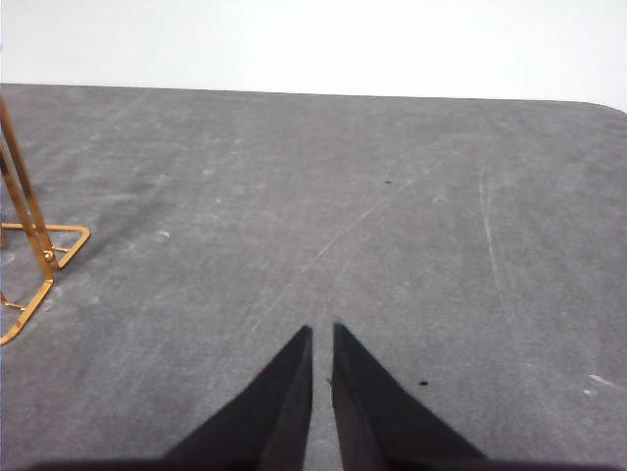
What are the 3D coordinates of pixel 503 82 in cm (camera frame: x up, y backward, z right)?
(22.3, -65.4, 26.8)

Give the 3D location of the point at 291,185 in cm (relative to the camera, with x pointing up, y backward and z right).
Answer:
(4.7, -43.4, -2.9)

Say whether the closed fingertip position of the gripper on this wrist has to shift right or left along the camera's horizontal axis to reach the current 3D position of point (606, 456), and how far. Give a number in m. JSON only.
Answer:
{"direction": "right", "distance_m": 0.138}

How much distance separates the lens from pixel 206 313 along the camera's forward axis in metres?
0.287

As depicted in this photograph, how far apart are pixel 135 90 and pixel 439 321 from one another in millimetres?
578

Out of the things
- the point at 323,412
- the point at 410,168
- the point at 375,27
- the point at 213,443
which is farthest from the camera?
the point at 375,27

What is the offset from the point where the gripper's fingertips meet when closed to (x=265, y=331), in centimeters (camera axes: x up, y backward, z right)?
(-3.1, -15.3, -3.6)

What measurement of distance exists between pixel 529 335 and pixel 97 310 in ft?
0.907

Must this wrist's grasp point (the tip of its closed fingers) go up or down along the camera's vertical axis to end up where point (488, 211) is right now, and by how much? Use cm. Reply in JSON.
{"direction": "up", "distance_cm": 5.0}

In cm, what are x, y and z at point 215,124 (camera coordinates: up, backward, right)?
(14.0, -56.2, -13.5)

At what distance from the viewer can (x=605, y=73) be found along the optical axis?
641 millimetres

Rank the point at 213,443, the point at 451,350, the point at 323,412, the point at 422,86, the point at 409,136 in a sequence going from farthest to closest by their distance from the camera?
the point at 422,86
the point at 409,136
the point at 451,350
the point at 323,412
the point at 213,443

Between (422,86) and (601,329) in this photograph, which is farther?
(422,86)

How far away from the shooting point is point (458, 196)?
1.391ft

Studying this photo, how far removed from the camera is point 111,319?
281mm

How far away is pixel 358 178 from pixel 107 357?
0.284 metres

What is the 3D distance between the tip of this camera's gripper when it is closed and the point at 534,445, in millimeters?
160

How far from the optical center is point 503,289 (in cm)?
31.5

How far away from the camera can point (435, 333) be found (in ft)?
0.914

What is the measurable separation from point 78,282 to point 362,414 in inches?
11.42

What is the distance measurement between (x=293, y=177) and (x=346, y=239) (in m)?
0.120

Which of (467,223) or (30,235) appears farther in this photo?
(467,223)

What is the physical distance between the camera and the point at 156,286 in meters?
0.308

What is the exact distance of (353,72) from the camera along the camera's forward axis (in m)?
0.651

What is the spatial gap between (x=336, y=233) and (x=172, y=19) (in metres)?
0.446

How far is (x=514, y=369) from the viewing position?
0.845 feet

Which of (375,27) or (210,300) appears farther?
(375,27)
